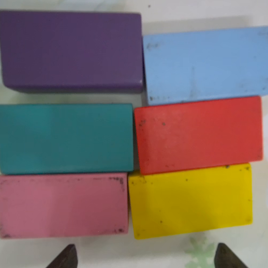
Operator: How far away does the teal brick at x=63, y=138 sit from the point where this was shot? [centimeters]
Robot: 8.0 centimeters
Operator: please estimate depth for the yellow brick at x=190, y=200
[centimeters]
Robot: 8.7 centimeters
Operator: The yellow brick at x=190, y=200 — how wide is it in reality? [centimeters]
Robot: 2.9 centimeters
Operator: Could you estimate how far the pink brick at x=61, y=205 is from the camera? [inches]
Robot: 3.3 inches
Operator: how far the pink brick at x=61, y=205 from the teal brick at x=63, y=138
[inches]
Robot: 1.1 inches
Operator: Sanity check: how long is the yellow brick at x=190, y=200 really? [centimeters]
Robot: 6.0 centimeters
